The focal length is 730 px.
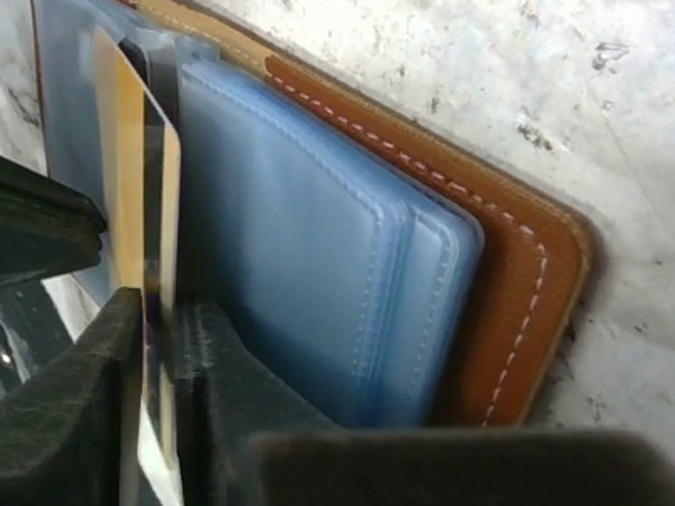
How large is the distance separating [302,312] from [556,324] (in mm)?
38

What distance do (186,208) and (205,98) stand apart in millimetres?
25

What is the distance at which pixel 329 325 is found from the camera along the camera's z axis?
4.23 inches

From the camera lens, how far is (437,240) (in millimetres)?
89

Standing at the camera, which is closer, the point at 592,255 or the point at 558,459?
the point at 558,459

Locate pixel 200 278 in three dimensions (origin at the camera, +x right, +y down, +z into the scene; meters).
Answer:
(-0.026, 0.005, 0.137)

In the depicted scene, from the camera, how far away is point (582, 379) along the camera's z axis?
9.3cm

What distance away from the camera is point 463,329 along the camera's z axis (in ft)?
0.32

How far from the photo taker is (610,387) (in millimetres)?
90

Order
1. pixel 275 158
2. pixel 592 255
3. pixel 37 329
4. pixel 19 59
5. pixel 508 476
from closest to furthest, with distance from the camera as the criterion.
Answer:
pixel 508 476
pixel 592 255
pixel 275 158
pixel 19 59
pixel 37 329

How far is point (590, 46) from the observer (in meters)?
0.08

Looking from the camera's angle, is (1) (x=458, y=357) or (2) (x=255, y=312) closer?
(1) (x=458, y=357)

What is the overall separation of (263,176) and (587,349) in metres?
0.05

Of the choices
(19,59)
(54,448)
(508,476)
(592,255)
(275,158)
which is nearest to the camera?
(508,476)

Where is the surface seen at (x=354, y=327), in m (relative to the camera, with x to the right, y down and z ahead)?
(0.002, 0.010, 0.103)

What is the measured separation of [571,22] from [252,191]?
0.175ft

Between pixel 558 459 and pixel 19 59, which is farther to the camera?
pixel 19 59

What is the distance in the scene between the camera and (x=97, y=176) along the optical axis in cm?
16.4

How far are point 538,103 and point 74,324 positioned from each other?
0.666 ft

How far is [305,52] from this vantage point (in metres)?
0.11

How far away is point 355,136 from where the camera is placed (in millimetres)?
104

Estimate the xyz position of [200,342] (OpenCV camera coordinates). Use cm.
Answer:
(-2.1, 1.3, 10.8)

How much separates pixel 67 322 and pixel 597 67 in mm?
217
